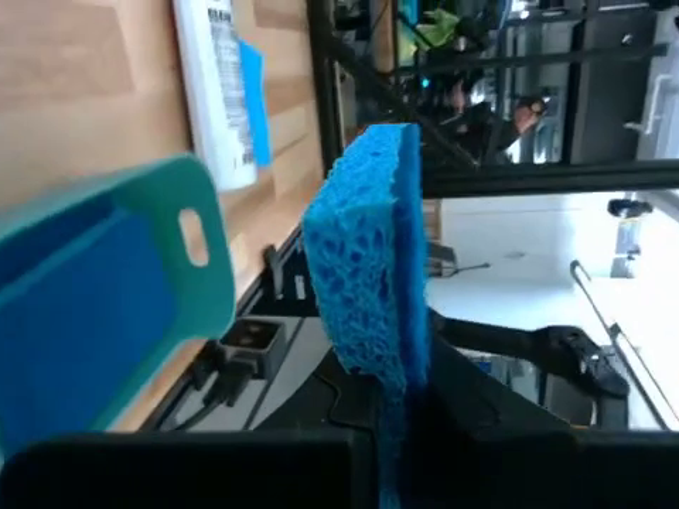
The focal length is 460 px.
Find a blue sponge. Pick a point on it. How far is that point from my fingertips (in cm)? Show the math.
Where the fingertips would meet: pixel (389, 338), depth ~ 11.0 cm
Blue sponge: pixel (364, 233), depth ~ 6.9 cm
Forward = object depth - fingertip depth = 6.9 - 11.0 = -4.1 cm
Right of the fingertips ~ -0.7 cm
Down from the fingertips ~ -2.3 cm
Straight-line distance = sqrt(forward**2 + right**2 + down**2) = sqrt((-4.1)**2 + (-0.7)**2 + (-2.3)**2) = 4.8 cm
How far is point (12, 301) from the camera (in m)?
0.169
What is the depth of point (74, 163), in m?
0.230
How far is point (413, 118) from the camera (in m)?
0.687
